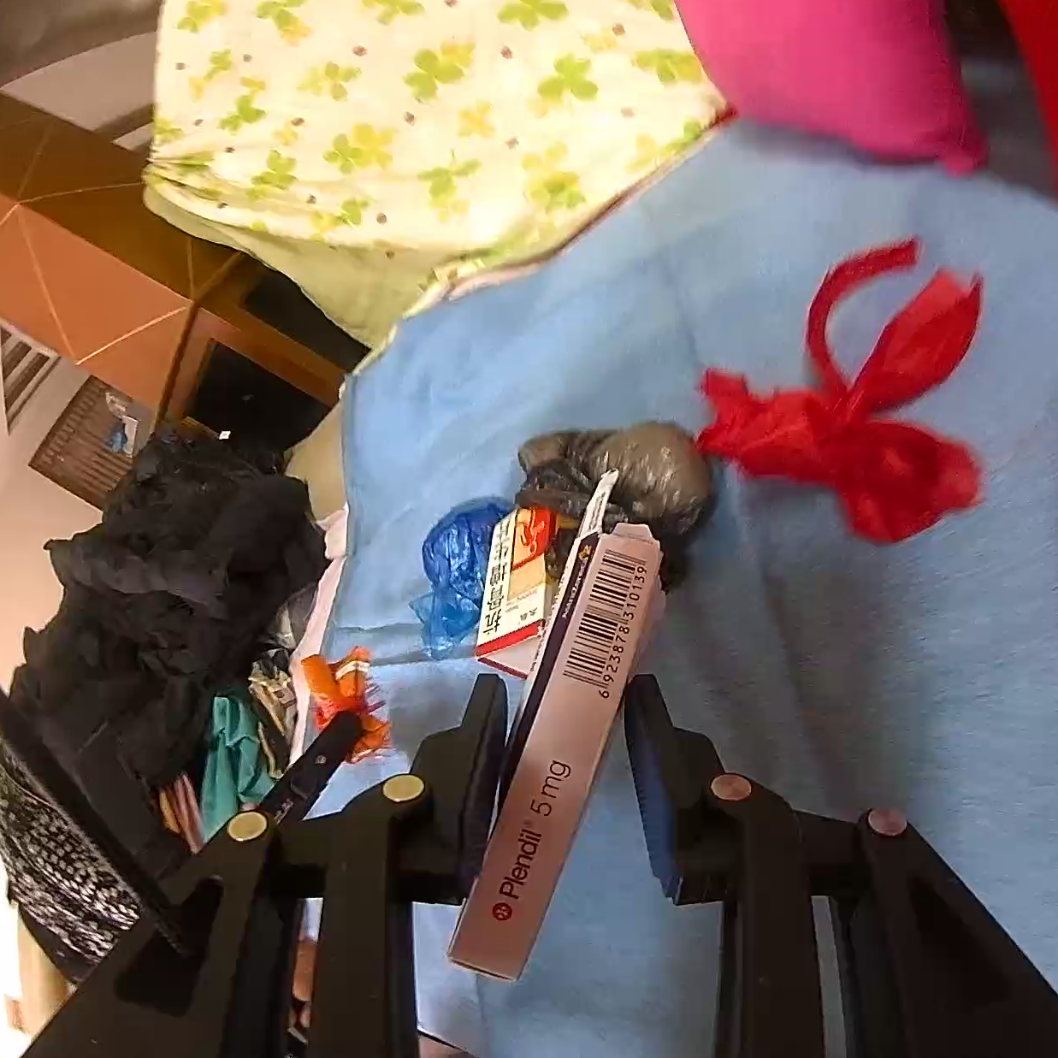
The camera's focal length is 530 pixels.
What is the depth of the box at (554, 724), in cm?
10.8
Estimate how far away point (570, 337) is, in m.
0.436
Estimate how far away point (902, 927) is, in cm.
4.3
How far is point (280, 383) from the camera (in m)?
0.941
